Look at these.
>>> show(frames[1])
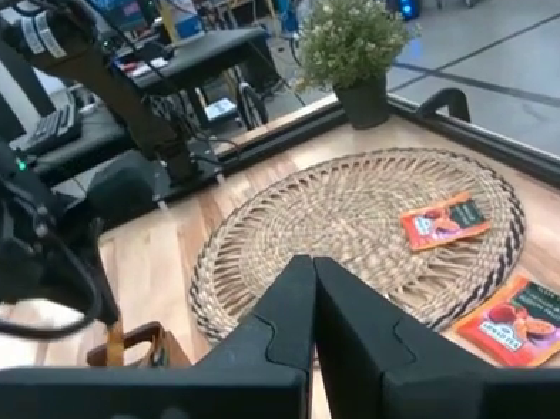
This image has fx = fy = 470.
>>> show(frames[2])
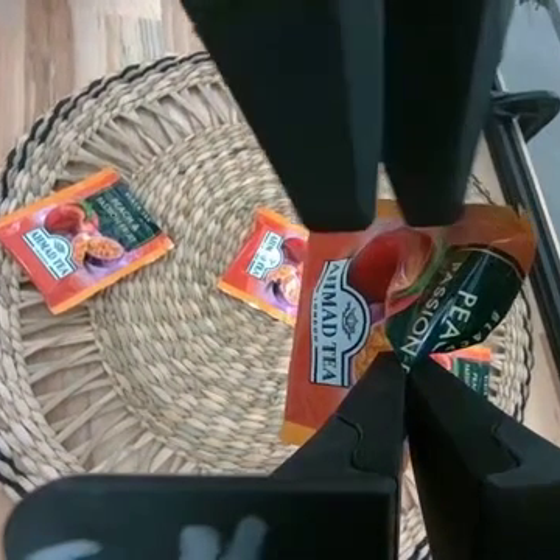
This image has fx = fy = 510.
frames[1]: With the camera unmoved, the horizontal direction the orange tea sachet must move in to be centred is left.
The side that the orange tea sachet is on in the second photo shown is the left.
